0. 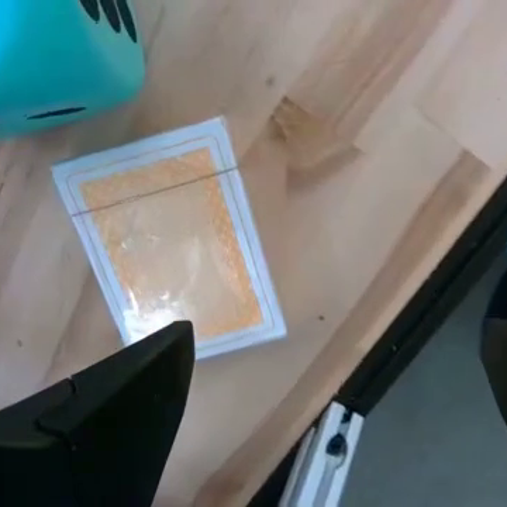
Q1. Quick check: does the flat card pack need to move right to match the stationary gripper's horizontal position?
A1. Yes.

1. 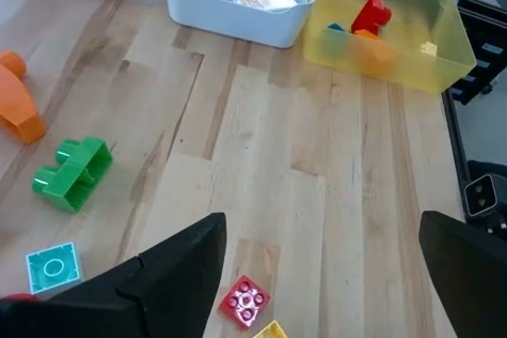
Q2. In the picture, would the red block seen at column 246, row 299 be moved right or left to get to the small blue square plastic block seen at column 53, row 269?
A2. Left.

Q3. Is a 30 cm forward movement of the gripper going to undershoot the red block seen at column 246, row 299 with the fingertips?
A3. No.

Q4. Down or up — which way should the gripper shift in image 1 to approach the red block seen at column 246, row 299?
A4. Down.

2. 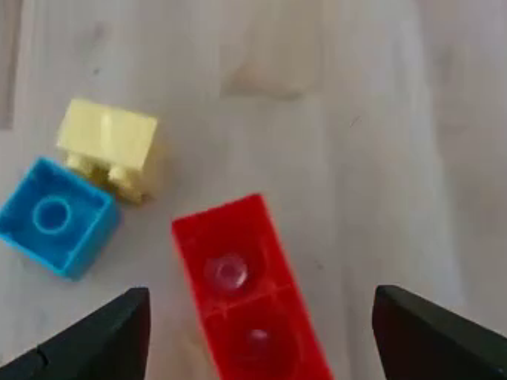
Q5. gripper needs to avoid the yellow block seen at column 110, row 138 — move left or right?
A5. Right.

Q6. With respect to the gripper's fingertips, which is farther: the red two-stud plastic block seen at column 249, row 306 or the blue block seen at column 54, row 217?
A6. The blue block.

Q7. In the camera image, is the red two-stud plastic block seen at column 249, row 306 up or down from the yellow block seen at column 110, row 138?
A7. Down.

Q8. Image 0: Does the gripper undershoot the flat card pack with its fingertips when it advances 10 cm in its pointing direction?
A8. No.

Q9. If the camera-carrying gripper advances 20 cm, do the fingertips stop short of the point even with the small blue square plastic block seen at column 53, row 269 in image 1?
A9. No.

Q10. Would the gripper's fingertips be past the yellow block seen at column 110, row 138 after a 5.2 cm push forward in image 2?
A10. No.

